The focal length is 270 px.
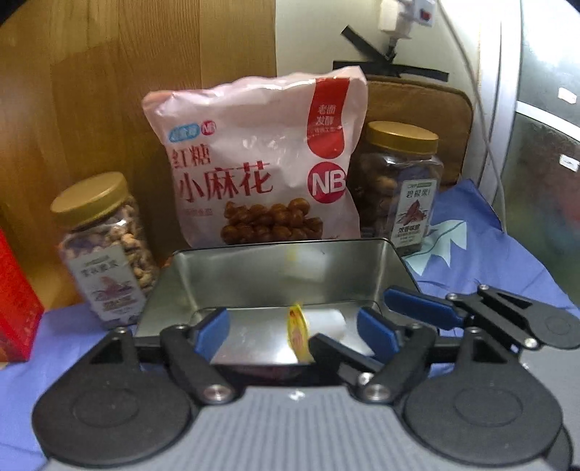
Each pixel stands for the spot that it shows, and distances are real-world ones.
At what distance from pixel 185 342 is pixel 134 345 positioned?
0.066 ft

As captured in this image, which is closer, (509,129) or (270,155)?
(270,155)

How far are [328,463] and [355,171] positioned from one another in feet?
1.076

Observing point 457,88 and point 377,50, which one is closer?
point 377,50

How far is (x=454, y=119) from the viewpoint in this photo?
0.385 meters

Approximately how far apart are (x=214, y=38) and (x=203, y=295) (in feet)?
0.921

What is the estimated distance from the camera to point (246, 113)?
0.233 m

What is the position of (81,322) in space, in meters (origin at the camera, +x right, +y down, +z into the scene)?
(-0.273, 0.094, 0.250)

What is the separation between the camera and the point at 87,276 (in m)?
0.210

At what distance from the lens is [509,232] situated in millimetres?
429

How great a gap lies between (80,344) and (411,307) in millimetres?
340

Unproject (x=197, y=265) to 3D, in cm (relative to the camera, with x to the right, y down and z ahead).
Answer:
(-9.5, 1.6, 24.6)

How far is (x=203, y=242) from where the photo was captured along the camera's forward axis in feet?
0.956

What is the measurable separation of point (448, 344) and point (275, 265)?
0.612 ft

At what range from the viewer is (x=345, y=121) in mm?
274

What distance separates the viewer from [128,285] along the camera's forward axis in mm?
240

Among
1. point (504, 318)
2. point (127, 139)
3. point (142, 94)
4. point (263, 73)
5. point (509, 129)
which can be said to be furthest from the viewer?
point (509, 129)

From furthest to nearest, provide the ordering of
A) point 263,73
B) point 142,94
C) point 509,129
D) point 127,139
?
point 509,129 → point 263,73 → point 127,139 → point 142,94

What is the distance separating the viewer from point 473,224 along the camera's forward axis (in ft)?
1.257

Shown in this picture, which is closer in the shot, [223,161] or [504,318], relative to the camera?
[504,318]

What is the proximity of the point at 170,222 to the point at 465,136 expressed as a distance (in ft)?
1.774

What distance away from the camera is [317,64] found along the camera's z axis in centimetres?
28.1

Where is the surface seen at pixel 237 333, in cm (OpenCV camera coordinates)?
(-5.8, 8.3, 25.0)
